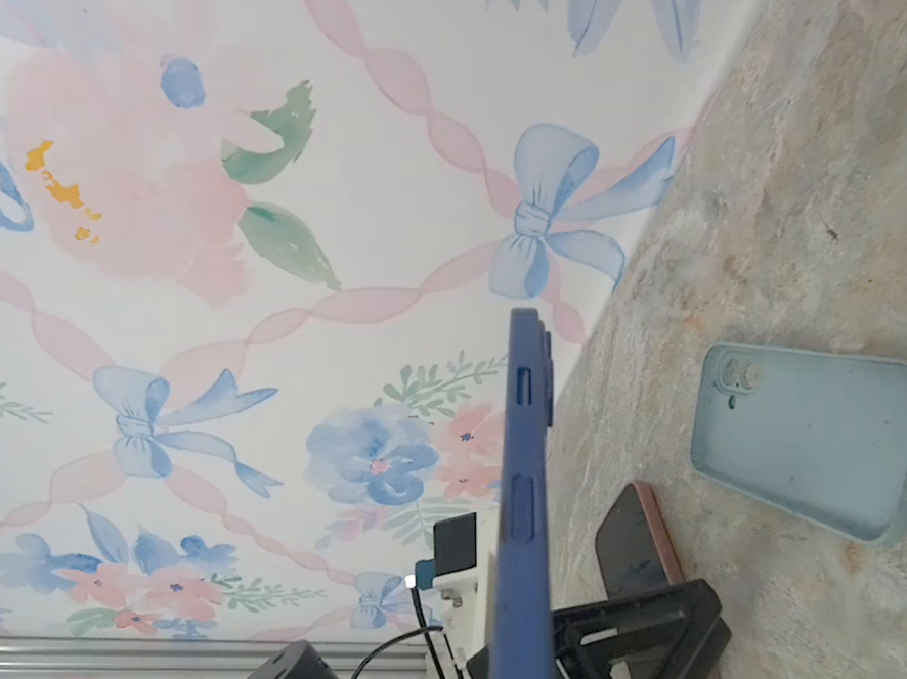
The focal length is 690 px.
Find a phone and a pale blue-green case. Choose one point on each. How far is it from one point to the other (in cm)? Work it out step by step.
Phone: at (632, 539), depth ≈ 46.8 cm
Pale blue-green case: at (809, 433), depth ≈ 33.9 cm
Offset in the image plane ≈ 9.5 cm
Depth offset = 46.8 − 33.9 = 12.9 cm
Distance = √(offset in the image plane² + depth offset²) = √(9.5² + 12.9²) = 16.0 cm
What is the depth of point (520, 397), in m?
0.143
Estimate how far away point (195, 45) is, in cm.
42.7
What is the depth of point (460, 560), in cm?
34.9
